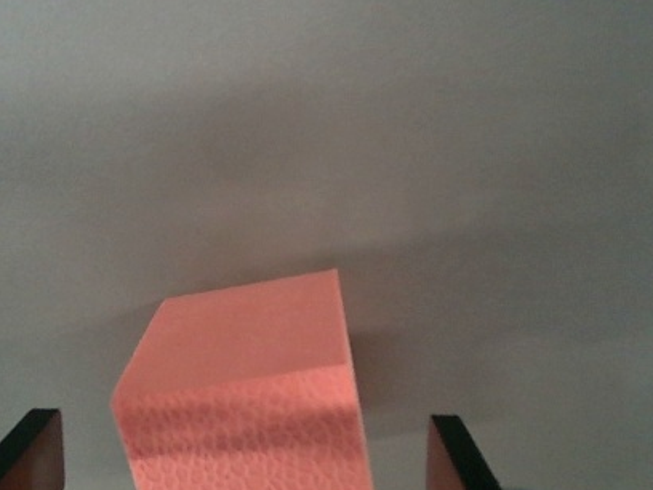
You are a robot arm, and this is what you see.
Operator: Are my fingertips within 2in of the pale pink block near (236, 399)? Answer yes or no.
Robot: yes
